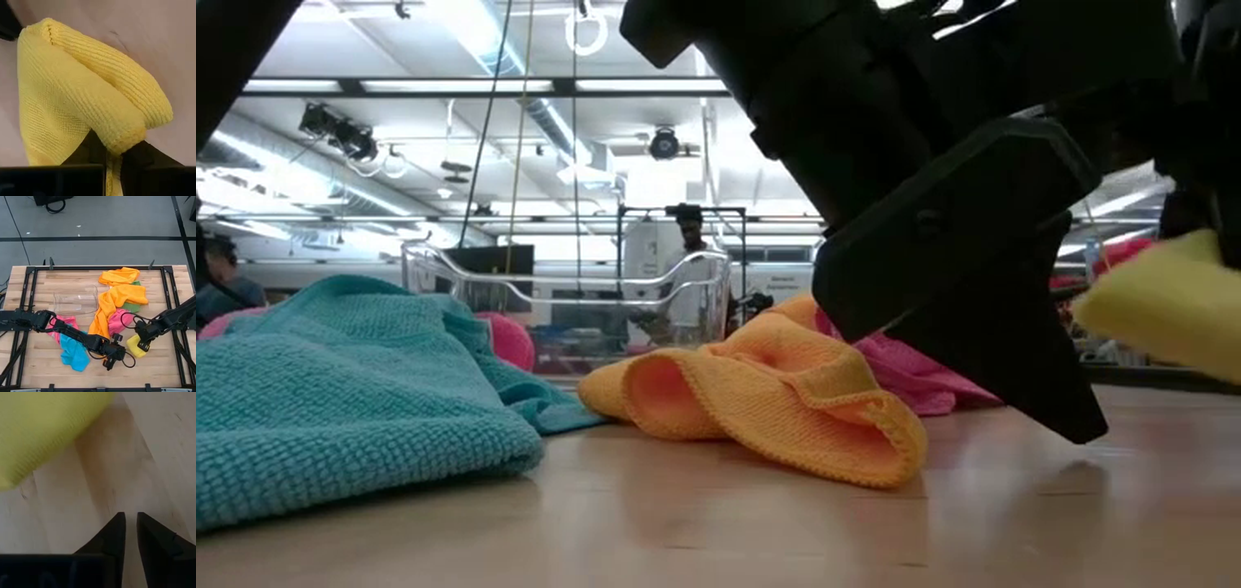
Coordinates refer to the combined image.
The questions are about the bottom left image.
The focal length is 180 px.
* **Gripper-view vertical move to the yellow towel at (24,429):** up
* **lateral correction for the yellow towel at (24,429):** left
